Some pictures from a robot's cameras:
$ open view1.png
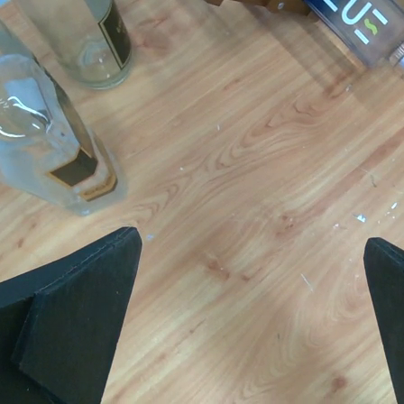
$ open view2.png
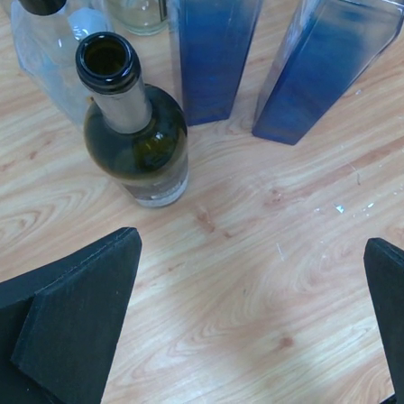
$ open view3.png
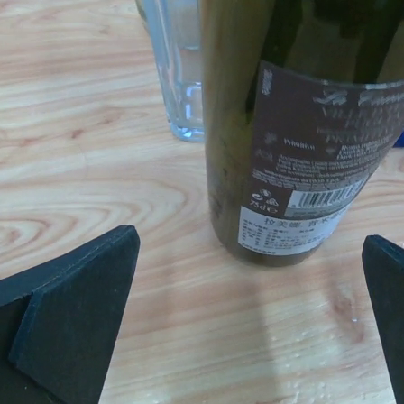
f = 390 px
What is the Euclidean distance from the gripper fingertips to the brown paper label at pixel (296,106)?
66 mm
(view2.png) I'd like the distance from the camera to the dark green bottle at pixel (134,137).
251 mm
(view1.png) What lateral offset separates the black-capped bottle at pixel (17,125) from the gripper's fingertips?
Left by 144 mm
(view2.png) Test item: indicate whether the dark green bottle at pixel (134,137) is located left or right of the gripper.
Left
